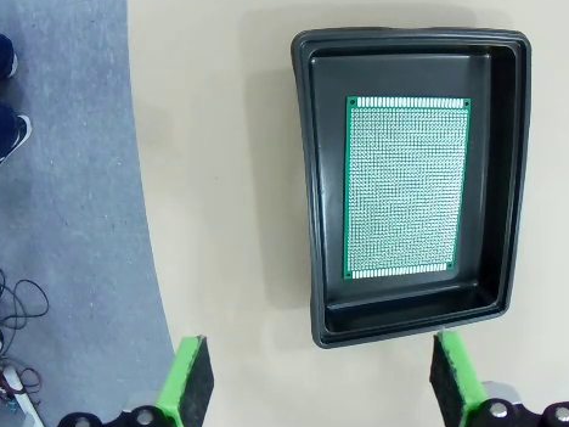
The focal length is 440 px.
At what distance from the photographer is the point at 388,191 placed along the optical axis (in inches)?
10.52

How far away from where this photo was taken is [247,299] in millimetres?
290

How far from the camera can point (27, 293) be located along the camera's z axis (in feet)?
4.058

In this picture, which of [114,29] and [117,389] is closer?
[114,29]

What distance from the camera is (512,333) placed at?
0.325m

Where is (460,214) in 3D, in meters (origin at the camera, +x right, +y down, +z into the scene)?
(0.117, 0.001, 0.277)

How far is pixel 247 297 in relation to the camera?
290 mm

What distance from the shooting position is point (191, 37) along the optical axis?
228mm

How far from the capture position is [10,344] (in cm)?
130.7

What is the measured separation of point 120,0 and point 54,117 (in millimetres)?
353

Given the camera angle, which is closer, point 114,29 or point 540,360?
point 540,360

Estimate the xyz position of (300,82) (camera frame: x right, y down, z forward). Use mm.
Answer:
(7, -65, 210)

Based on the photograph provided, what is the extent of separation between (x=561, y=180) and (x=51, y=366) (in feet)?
5.245

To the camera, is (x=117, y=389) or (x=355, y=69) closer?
(x=355, y=69)

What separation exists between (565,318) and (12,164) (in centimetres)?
129.8

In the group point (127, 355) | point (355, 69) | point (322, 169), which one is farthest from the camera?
point (127, 355)

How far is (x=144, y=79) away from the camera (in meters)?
0.235

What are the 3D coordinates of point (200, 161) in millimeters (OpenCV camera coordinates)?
(-50, -31, 254)

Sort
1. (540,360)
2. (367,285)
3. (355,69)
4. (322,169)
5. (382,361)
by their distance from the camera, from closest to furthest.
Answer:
(355,69)
(322,169)
(367,285)
(382,361)
(540,360)

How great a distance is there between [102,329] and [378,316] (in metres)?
1.240

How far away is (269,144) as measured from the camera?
25.4cm

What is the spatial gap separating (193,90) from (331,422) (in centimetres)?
28.1

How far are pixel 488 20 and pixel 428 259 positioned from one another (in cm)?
16.4
